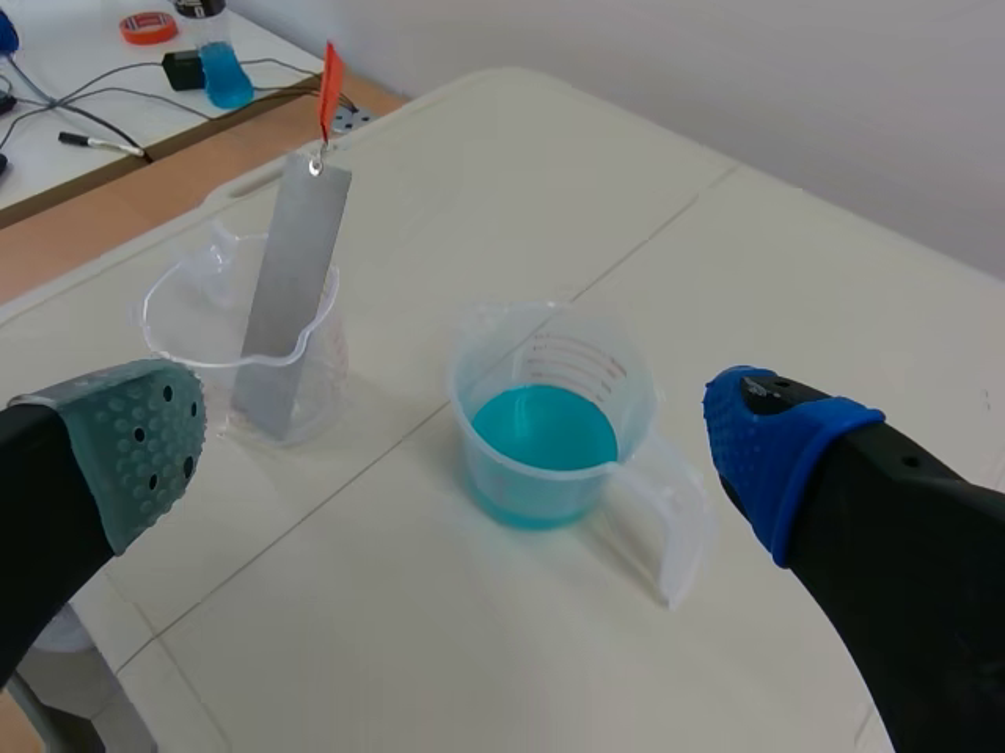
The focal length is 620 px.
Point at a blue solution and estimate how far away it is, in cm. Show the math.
Pixel: (228, 85)
Endpoints: (206, 84), (240, 67)
Apparent span = √((240 − 206)² + (84 − 67)²) = 38 px
True span ≈ 5.7 cm
Depth = focal length × true span / apparent span = 620 × 5.7 / 38 = 93.0 cm
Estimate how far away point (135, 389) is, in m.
0.09
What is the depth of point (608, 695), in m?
0.27
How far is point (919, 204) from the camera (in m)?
0.56
